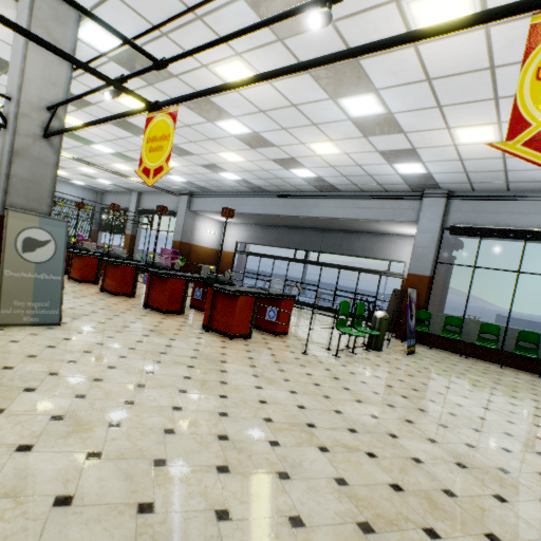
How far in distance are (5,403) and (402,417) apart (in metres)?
4.04

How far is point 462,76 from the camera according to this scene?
5.57 meters

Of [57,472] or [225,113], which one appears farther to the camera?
[225,113]

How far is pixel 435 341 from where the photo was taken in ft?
35.5

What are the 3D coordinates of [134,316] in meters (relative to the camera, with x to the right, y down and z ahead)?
(-2.88, 0.99, 7.06)

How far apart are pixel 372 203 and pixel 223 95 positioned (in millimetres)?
7111

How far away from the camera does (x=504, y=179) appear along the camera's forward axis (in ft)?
30.6

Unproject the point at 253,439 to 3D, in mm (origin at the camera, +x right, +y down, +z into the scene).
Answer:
(-152, 1454, 2832)

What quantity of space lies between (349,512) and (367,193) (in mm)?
11945

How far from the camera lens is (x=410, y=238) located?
47.9 feet

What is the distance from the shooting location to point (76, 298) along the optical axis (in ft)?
25.9

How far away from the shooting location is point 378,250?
604 inches

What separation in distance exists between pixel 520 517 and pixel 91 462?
3074 mm

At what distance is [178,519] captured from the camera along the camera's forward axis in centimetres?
179

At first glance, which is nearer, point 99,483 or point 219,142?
point 99,483

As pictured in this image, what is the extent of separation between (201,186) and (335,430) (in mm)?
15380

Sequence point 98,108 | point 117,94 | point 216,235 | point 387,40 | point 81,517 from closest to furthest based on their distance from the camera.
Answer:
point 81,517 → point 387,40 → point 117,94 → point 98,108 → point 216,235

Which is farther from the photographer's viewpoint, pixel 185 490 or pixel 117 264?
pixel 117 264

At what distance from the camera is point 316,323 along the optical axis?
11.4 meters

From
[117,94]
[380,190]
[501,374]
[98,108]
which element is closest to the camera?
[117,94]

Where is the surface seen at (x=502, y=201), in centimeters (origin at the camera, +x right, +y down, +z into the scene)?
(684, -202, 1027)

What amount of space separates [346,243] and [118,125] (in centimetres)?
1058

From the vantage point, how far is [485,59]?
5.13 metres
